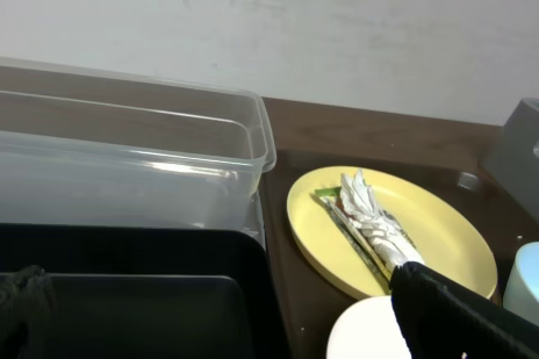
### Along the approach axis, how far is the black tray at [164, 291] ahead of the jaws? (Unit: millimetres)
133 millimetres ahead.

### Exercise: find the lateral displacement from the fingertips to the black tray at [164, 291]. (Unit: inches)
1.6 inches left, more or less.

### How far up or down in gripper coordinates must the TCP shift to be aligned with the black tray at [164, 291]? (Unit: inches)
Shift 5.6 inches down.

